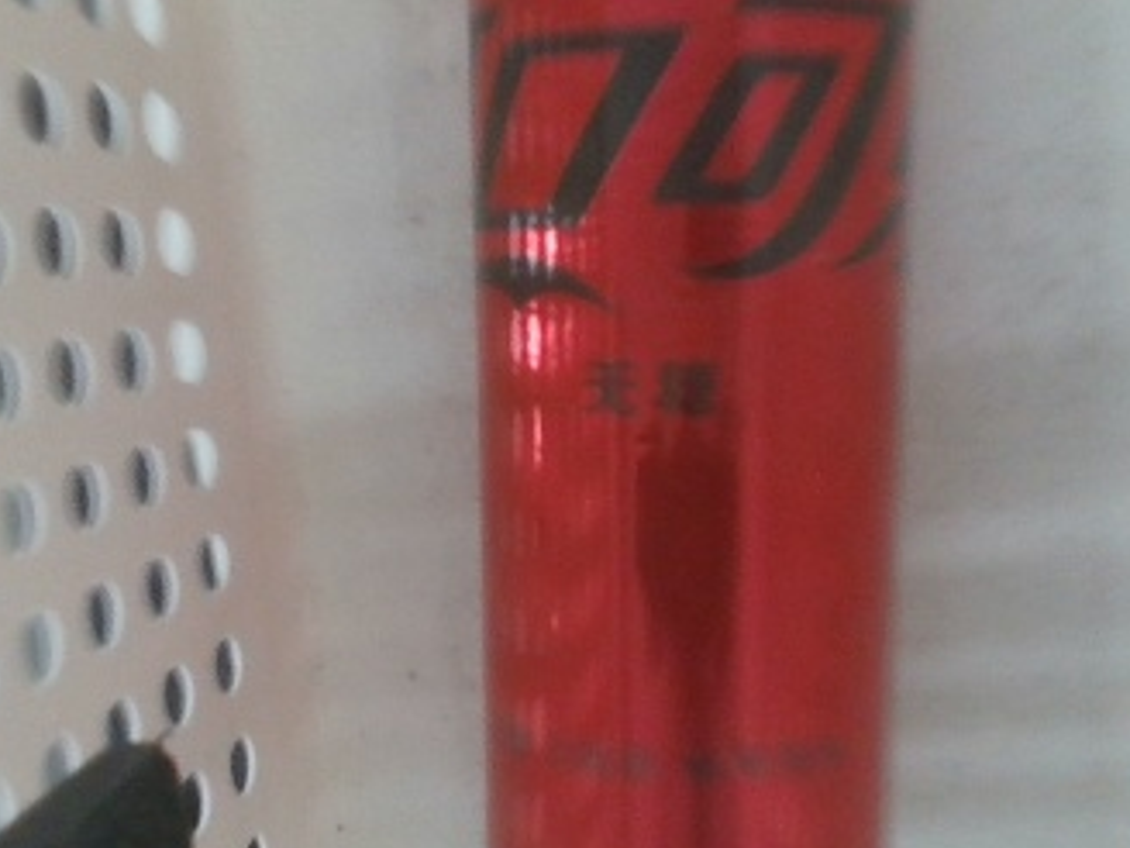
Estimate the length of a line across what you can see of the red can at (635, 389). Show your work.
Real size ≈ 5.0 cm
Edge pixels: (484, 389), (897, 389)
Size in pixels = 897 − 484 = 413 px
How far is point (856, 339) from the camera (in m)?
0.184
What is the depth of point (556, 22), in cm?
17.5
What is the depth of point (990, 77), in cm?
22.7
